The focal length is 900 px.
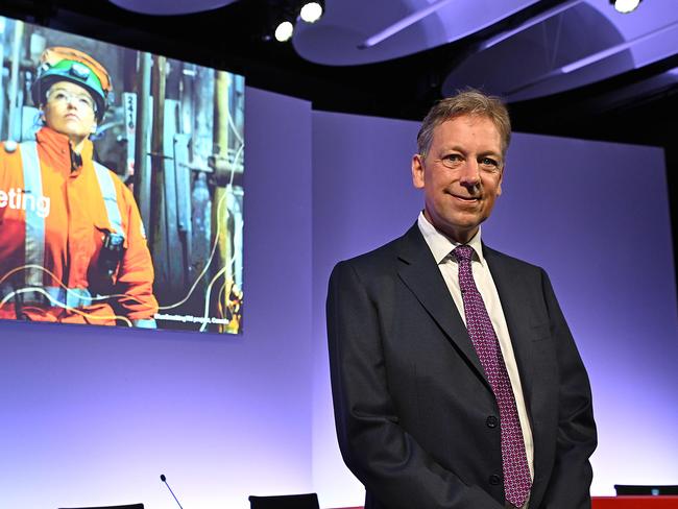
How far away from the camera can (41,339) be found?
4770 mm

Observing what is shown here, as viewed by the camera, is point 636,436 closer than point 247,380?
No

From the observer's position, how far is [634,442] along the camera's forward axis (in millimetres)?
6543

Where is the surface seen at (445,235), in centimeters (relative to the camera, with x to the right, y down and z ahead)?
(21, -4, 174)

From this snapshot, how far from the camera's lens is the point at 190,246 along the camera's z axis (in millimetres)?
5227

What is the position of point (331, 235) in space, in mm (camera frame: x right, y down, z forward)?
(-54, -132, 6191)

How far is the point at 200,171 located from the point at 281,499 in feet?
6.38

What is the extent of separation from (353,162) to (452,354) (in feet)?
15.8

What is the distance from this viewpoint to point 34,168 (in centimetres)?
477

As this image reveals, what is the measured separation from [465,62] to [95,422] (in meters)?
3.63

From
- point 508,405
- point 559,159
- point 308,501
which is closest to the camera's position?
point 508,405

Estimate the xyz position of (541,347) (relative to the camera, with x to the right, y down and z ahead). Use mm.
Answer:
(378, 174, 1684)

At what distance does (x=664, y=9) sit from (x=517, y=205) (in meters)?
1.68

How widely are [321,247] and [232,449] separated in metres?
1.55

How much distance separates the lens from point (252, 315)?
550cm

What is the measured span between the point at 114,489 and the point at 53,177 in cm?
170

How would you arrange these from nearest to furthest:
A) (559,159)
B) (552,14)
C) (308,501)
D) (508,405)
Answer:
(508,405)
(308,501)
(552,14)
(559,159)

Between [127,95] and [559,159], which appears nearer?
[127,95]

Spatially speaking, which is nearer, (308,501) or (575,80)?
(308,501)

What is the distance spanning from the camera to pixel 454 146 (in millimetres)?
1670

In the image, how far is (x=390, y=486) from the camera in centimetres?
147

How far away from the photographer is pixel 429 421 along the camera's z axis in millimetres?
1533

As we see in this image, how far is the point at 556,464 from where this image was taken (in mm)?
1623
